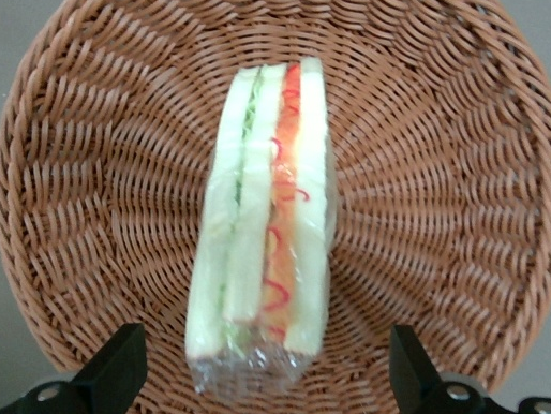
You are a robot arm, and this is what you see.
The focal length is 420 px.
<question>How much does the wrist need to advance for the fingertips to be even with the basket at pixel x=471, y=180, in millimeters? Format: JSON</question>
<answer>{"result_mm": 87}</answer>
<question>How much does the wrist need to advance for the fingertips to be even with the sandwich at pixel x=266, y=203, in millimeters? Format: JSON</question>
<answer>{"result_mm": 8}</answer>
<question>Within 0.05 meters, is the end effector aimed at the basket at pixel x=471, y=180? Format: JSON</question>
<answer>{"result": false}</answer>
